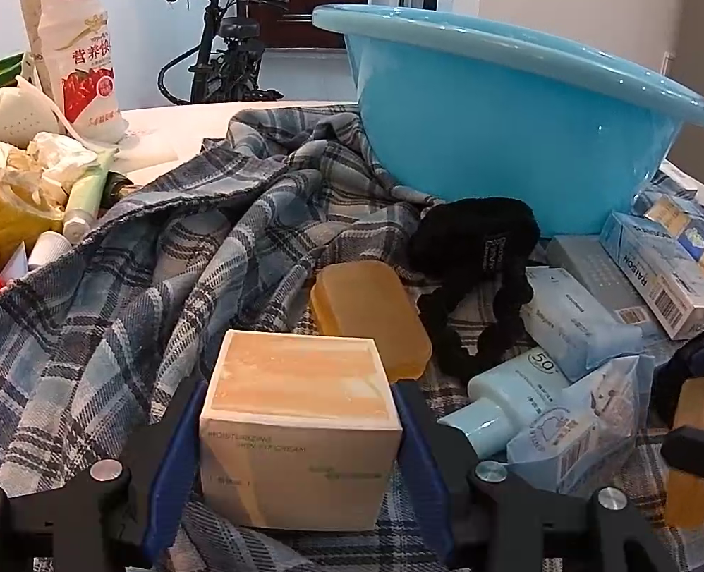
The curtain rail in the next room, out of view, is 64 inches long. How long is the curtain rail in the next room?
64 inches
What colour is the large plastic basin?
The basin is light blue.
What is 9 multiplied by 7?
It is 63
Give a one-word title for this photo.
Toiletries
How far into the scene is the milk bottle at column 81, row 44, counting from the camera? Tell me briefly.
26.5 cm.
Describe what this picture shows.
A gripper holds a small moisturizing cream box over a checked cloth scattered with toiletries and packets, with a large basin behind.
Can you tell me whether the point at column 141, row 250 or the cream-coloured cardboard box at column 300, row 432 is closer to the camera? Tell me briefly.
The cream-coloured cardboard box at column 300, row 432, I think.
